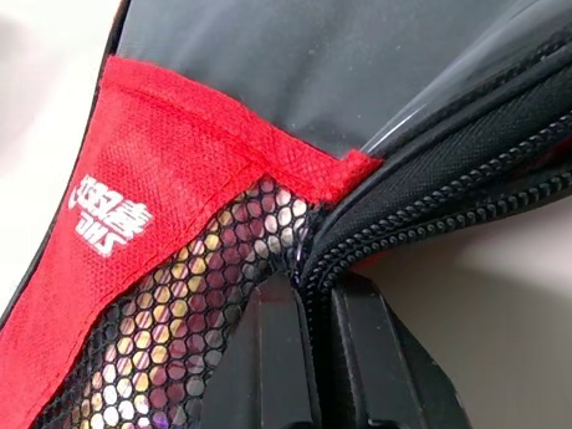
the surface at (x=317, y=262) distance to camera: 83 millimeters
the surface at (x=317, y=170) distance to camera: 91 millimeters
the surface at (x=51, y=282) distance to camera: 132 millimeters
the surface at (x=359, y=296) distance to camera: 80 millimeters
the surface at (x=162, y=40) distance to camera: 133 millimeters
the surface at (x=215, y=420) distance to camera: 60 millimeters
